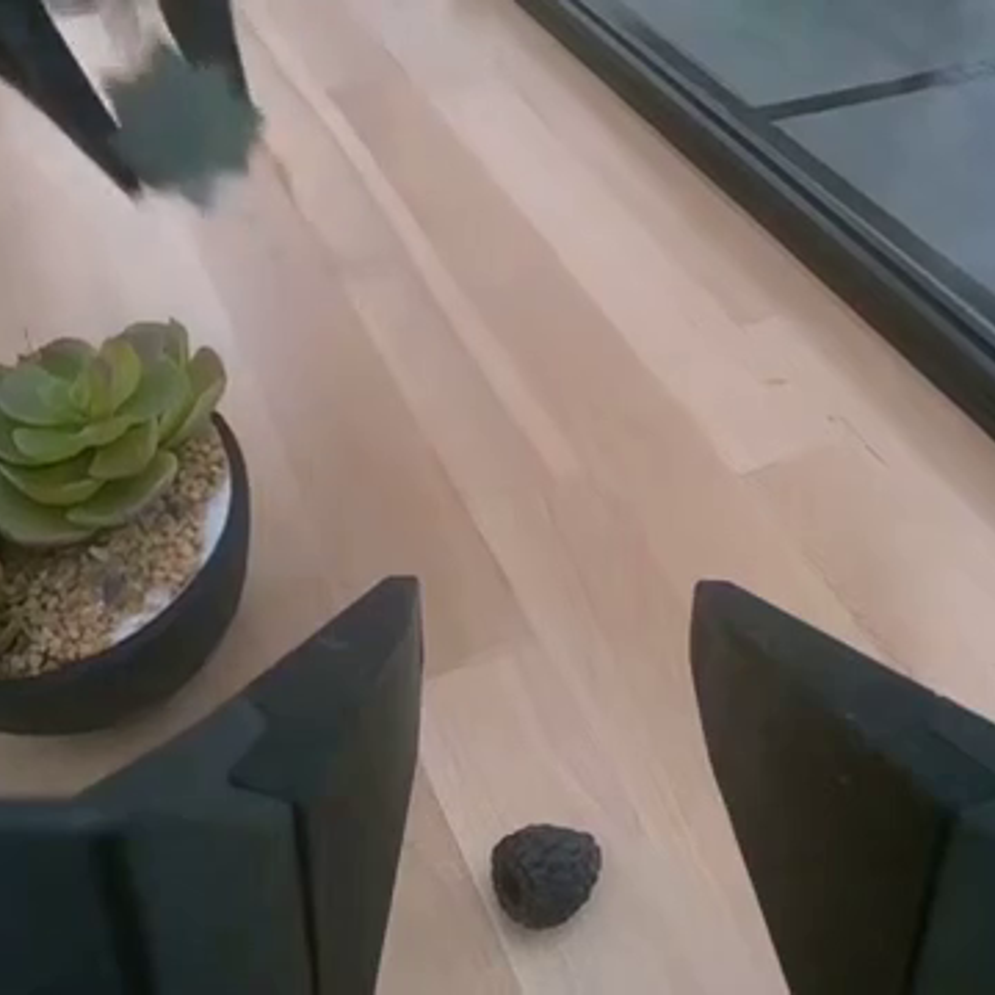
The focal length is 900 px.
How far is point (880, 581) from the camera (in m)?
0.29
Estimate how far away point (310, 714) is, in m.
0.07
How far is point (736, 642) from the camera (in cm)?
9.1
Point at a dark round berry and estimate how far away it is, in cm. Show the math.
Position in the image: (548, 872)
Endpoints: (490, 877), (598, 877)
Span in pixels = 598 - 490 = 108 px
Actual span ≈ 2.6 cm
Depth = focal length * actual span / span in pixels = 900 * 2.6 / 108 = 21.7 cm
